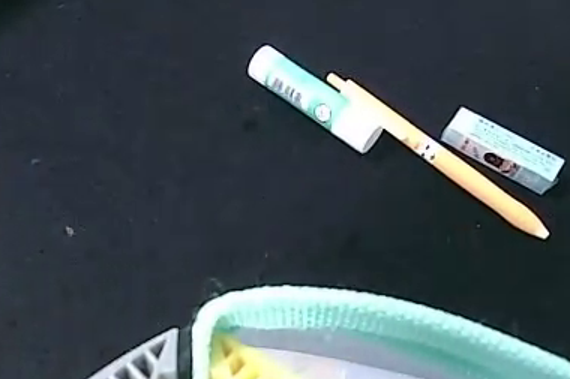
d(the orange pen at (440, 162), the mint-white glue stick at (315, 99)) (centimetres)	6.1
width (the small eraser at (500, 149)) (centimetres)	1.8
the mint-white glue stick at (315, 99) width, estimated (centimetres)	1.6
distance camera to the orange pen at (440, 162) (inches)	11.8
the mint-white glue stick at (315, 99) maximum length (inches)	2.6
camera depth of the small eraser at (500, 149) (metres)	0.297
